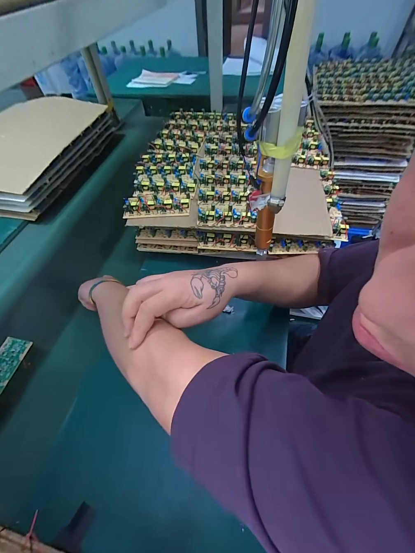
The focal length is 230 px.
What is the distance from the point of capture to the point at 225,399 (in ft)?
0.53

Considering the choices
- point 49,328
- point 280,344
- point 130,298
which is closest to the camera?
point 130,298

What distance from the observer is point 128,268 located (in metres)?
0.55

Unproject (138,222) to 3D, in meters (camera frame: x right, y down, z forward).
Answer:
(-0.140, -0.109, 0.467)

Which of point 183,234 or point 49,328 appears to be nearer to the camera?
point 183,234

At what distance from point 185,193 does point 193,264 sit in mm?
159

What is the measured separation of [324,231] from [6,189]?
1064 mm

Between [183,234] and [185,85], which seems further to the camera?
[185,85]

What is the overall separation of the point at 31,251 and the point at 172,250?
0.34 m

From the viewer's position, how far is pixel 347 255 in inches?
14.99

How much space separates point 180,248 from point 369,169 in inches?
38.93

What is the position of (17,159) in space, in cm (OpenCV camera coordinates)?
(-64.4, -39.8, 78.0)

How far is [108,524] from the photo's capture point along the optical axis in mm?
300

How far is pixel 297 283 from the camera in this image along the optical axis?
0.37m

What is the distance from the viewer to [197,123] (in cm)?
67.2

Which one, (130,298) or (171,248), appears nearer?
(130,298)

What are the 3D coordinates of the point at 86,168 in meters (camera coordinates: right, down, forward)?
(-0.417, -0.371, 0.791)

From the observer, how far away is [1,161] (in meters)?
0.76

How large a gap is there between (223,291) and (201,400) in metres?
0.13

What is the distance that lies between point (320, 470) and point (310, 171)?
588 mm

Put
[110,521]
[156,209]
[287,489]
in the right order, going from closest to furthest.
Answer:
[287,489], [110,521], [156,209]

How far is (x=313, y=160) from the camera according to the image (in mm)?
550

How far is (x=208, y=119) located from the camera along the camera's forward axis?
68.0cm
